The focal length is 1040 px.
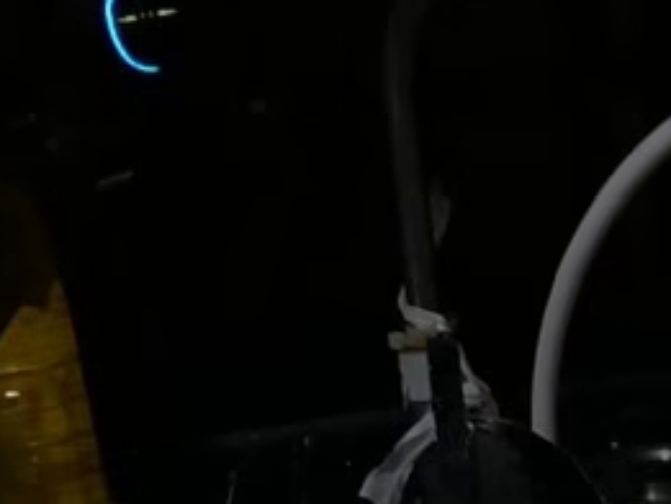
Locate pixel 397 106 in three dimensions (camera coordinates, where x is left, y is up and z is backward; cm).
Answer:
(-2.7, 6.5, -47.0)

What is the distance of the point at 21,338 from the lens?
0.48m

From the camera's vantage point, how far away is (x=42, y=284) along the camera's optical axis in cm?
47.8

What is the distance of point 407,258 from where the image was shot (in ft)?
1.60

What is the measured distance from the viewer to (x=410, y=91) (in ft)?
1.54

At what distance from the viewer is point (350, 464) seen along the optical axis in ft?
1.82

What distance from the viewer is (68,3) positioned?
0.52m

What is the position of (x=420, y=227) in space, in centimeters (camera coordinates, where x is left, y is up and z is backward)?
(-3.9, 1.1, -48.2)

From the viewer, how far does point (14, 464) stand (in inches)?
19.54

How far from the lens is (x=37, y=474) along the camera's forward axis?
19.54 inches

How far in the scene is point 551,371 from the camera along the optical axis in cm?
43.8

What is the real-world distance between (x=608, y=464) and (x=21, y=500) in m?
0.29

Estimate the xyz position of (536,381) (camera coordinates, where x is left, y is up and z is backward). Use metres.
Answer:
(-0.084, -0.054, -0.441)
